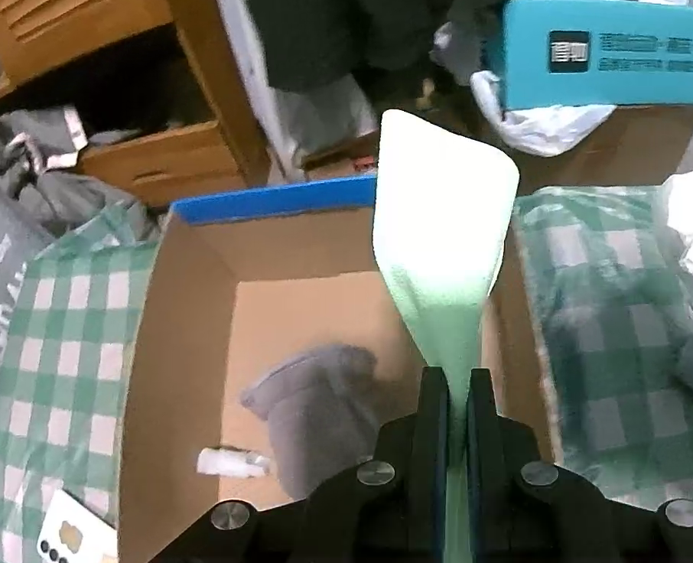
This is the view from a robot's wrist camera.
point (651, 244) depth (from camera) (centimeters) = 32.3
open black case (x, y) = open black case not visible
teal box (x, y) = (621, 60)
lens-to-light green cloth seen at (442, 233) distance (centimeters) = 12.2
